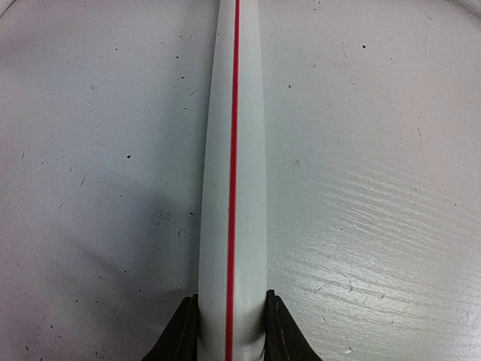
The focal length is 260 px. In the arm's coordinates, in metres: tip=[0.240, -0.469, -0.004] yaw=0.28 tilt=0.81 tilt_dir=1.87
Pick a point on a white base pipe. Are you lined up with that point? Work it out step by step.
White base pipe: at (234, 150)
Going straight down, the gripper lands at: (234, 305)
Gap right in the image ≈ 0.000 m
Gap up in the image ≈ 0.061 m
Image right, in the arm's axes = (cos(yaw), sin(yaw)) = (cos(0.28), sin(0.28)) = (0.961, 0.276)
Image up, in the arm's axes = (-sin(yaw), cos(yaw)) = (-0.276, 0.961)
Move = gap right * image right + gap up * image up = 0.000 * (0.961, 0.276) + 0.061 * (-0.276, 0.961) = (-0.017, 0.059) m
New position = tip + move = (0.240, -0.469) + (-0.017, 0.059) = (0.223, -0.410) m
Length of the move = sqrt((-0.017)^2 + 0.059^2) = 0.061 m
Lined up (within 0.02 m)? 0.061 >= 0.02, so no
